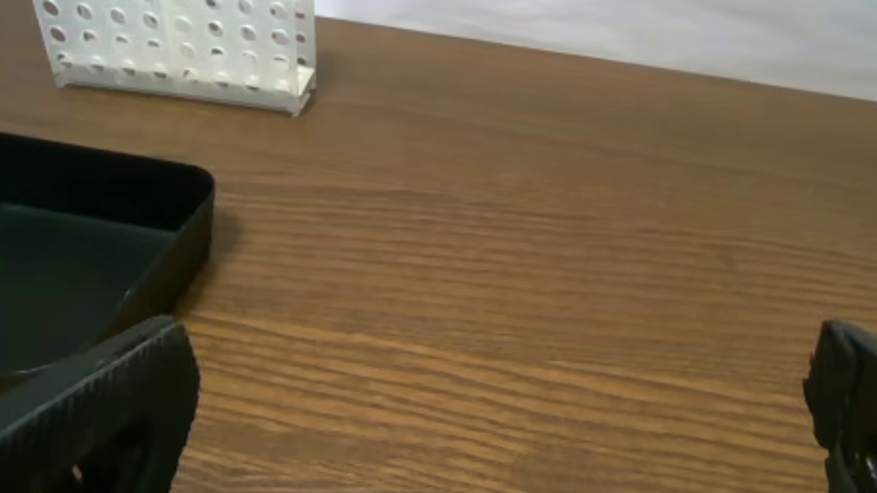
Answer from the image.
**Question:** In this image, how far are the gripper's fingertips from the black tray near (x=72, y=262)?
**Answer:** The black tray near (x=72, y=262) is 31.0 cm away.

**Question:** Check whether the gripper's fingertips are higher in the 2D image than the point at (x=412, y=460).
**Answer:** Yes.

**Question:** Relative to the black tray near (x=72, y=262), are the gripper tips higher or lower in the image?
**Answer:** The gripper tips are lower in the image.

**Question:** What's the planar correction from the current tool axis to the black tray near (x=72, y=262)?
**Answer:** You'd move 22.0 cm to the left and 12.2 cm down.

